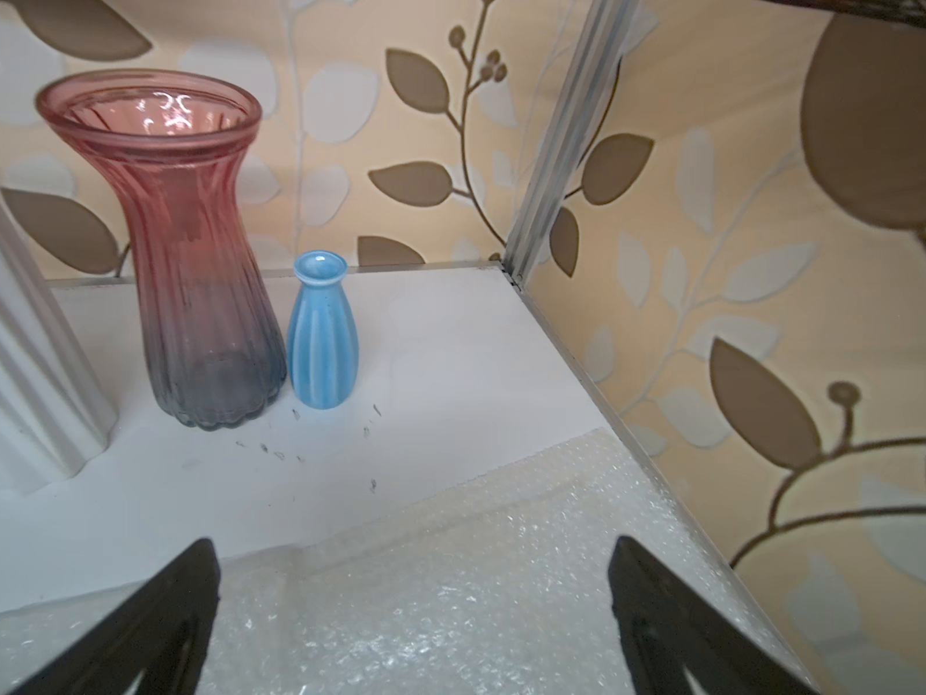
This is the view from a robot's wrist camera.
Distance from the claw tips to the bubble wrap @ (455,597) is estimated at 20.3 centimetres.
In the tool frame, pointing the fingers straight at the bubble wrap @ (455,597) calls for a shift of 3.2 centimetres right and 17.3 centimetres down.
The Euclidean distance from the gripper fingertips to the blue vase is 22.0 centimetres.
